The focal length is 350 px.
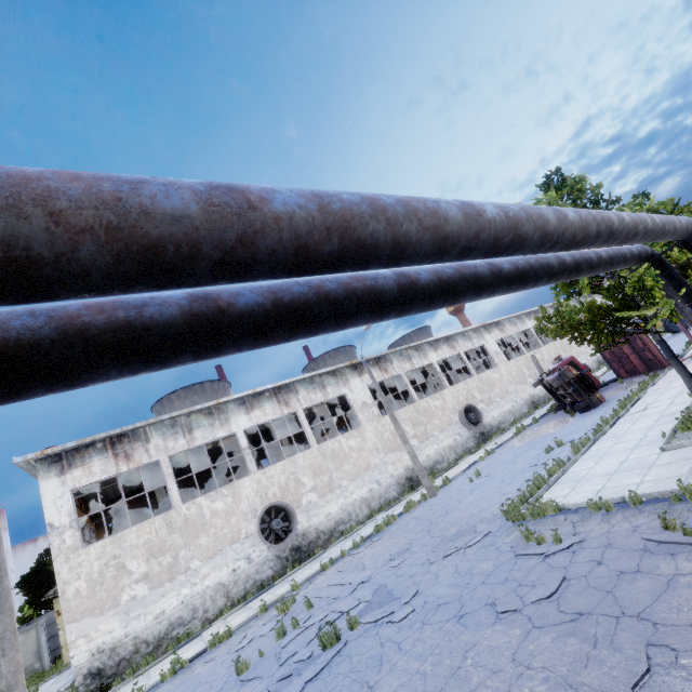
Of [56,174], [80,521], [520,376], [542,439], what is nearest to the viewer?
[56,174]

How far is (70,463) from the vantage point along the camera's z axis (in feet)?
53.5

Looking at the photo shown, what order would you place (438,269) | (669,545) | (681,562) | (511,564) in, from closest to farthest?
(438,269)
(681,562)
(669,545)
(511,564)

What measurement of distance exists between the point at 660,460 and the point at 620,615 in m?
6.41

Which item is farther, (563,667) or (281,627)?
(281,627)

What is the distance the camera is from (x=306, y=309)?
10.2 ft

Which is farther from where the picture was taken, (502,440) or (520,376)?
(520,376)

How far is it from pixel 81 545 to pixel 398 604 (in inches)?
578

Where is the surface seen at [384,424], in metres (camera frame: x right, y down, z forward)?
(2.80, 5.73, 25.28)

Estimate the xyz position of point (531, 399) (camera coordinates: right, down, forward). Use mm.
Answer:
(18523, 5346, 34562)

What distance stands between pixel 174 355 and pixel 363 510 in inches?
851

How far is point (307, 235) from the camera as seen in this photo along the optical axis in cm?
210

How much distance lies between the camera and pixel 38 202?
1.37 m

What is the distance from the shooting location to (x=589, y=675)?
14.2 feet

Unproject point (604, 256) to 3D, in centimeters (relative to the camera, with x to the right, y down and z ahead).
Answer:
(564, -194, 754)

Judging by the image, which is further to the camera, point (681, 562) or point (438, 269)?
point (681, 562)

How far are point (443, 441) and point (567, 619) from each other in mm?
22094

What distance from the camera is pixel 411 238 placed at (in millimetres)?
2650

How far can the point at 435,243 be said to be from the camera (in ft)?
9.37

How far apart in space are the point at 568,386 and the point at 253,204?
81.1ft

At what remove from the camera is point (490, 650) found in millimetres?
5645

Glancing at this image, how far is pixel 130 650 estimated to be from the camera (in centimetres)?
1426

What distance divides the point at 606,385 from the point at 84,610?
3463 cm
